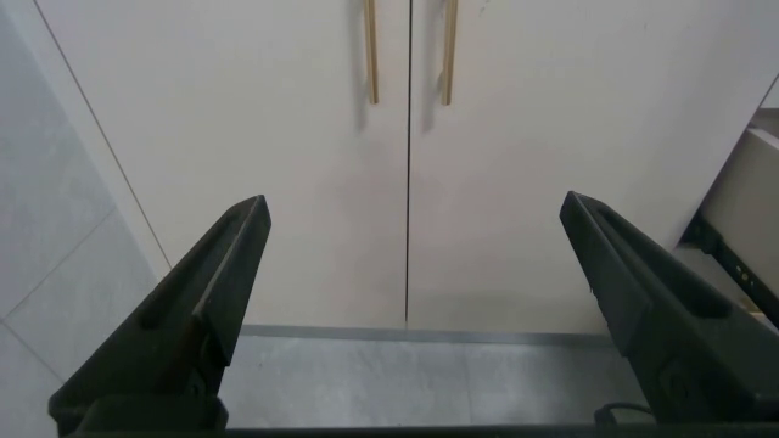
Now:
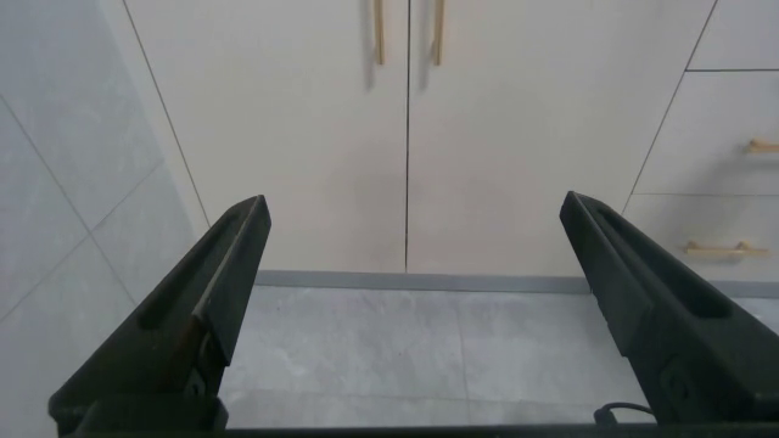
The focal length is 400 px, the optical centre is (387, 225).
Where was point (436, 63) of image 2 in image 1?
[444, 102]
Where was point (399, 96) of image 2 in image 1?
[398, 139]
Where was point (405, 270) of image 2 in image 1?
[406, 326]
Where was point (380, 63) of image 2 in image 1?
[374, 102]
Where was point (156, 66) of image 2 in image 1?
[96, 102]
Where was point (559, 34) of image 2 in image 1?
[602, 66]
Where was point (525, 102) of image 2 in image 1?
[554, 147]
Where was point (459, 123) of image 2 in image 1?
[472, 170]
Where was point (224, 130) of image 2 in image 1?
[186, 176]
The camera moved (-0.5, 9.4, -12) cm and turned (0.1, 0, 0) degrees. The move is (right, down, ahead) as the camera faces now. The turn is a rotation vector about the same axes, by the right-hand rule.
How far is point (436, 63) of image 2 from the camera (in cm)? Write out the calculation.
Same point in image 1: (444, 102)
Lens distortion: small
Corrected for the turn = (444, 102) rotated by (-0.1, 0, 0) degrees = (444, 103)
Disparity in y = 103 - 63 = 40 px
Pixels from centre = 103 - 225 = -122 px
Depth = (focal length * move down - pixels from centre * move ahead) / disparity = (400 * 9.4 - (-122) * (-12)) / 40 = (3760 - 1464) / 40 = 2296 / 40 = 57.4 cm
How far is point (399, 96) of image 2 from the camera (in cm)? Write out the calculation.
Same point in image 1: (398, 139)
Lens distortion: small
Corrected for the turn = (398, 139) rotated by (-0.1, 0, 0) degrees = (398, 140)
Disparity in y = 140 - 96 = 44 px
Pixels from centre = 140 - 225 = -85 px
Depth = (focal length * move down - pixels from centre * move ahead) / disparity = (400 * 9.4 - (-85) * (-12)) / 44 = (3760 - 1020) / 44 = 2740 / 44 = 62.3 cm
